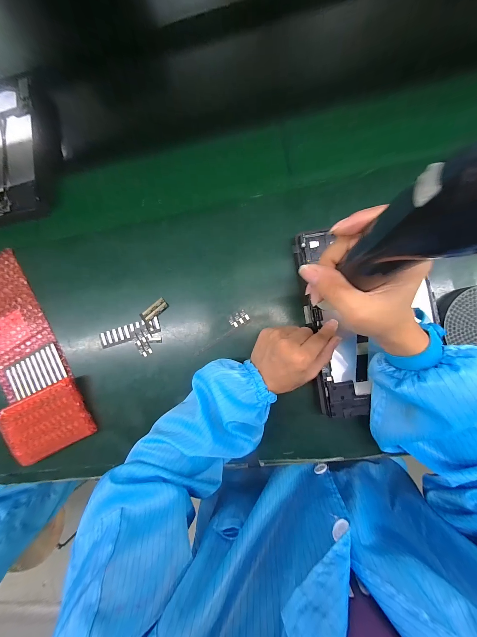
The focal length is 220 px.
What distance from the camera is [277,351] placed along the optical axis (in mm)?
262

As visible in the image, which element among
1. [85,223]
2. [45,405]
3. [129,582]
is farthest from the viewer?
[85,223]

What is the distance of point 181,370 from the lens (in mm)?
335

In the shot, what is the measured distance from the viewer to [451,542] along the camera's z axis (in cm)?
21.5

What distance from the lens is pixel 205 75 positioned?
572 mm

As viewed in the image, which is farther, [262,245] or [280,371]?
[262,245]

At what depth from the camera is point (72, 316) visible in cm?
36.5

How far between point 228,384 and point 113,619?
0.19m

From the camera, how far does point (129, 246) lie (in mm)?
356

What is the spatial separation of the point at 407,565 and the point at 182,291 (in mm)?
369

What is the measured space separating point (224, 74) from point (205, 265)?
1.985ft

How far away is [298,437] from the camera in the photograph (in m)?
0.32

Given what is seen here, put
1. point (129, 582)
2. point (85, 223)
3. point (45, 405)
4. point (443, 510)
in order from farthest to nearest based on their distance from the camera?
point (85, 223) → point (45, 405) → point (443, 510) → point (129, 582)

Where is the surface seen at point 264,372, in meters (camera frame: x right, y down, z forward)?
(0.032, 0.066, 0.276)

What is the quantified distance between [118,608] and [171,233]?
0.39 metres

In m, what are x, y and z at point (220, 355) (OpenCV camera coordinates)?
(-0.027, 0.055, 0.333)

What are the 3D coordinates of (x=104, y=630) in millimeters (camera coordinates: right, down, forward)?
(-96, 222, 160)

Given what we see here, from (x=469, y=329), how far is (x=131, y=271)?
1.574 feet

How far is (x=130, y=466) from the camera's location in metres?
0.26

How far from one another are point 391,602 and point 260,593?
100mm

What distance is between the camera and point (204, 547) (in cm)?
21.4

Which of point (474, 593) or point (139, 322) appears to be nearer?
point (474, 593)

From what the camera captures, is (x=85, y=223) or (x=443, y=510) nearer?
(x=443, y=510)
